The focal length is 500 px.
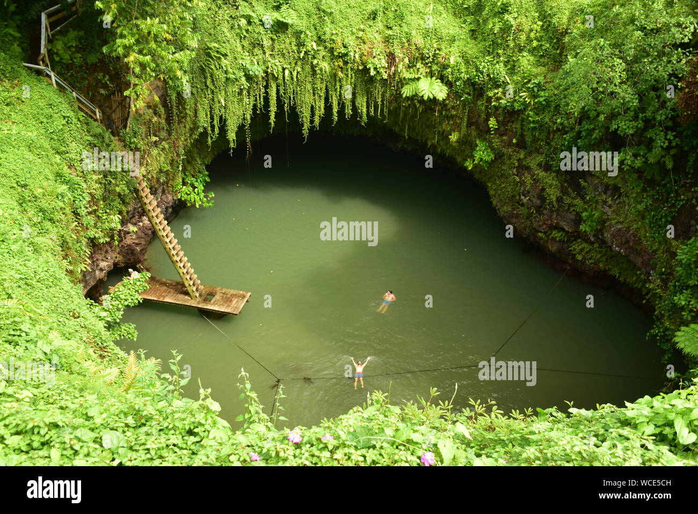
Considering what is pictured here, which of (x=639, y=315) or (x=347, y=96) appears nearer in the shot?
(x=639, y=315)

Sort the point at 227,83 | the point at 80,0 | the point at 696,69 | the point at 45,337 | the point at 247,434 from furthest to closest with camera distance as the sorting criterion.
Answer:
the point at 227,83
the point at 80,0
the point at 696,69
the point at 45,337
the point at 247,434

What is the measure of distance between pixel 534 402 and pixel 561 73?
21.5ft

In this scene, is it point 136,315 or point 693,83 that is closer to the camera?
point 693,83

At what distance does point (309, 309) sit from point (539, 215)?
5738 millimetres

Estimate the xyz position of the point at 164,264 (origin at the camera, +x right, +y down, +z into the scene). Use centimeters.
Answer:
(-425, 18, 1154)

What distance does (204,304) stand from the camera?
33.6ft

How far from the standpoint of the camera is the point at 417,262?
459 inches

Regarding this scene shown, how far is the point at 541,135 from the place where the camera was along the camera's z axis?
35.7ft

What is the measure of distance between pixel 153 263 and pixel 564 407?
29.9ft

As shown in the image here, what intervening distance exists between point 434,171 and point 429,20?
4.11 meters

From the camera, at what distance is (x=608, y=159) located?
9680 millimetres

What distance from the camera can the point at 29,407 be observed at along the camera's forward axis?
408 cm

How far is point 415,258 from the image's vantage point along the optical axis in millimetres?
11742

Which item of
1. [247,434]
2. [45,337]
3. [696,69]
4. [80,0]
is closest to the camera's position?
[247,434]

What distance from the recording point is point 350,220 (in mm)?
12766

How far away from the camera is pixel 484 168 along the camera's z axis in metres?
12.7

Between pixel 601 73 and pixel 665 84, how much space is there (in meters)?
1.03

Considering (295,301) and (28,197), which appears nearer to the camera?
(28,197)

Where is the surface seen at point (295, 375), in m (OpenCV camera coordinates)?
(-0.97, 2.15, 9.12)

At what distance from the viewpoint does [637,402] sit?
4836mm

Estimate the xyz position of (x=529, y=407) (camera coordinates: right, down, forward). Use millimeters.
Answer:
(3135, 2621, 8719)
